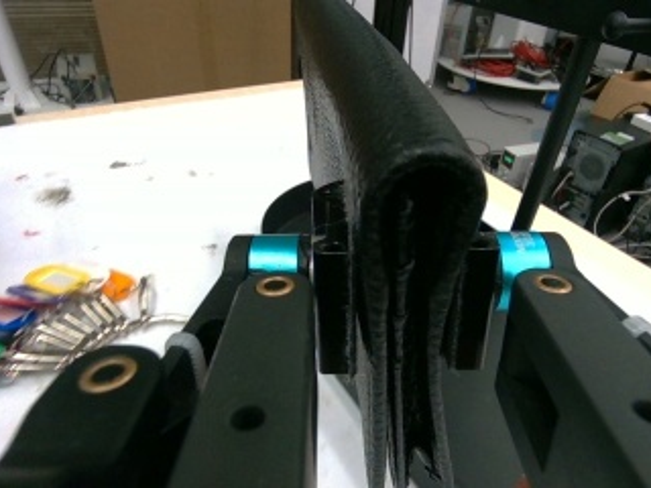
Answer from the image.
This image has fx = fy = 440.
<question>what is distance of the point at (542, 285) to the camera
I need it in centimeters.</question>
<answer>about 7.4 centimeters</answer>
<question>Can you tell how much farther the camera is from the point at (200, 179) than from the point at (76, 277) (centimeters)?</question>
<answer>about 12.3 centimeters</answer>
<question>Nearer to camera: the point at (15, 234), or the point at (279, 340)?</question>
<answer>the point at (279, 340)</answer>
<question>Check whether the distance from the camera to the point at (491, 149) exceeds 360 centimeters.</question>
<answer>no</answer>
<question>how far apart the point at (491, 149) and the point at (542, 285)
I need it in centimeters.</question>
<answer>about 212.1 centimeters</answer>
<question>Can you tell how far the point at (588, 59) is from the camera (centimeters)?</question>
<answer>about 21.0 centimeters</answer>
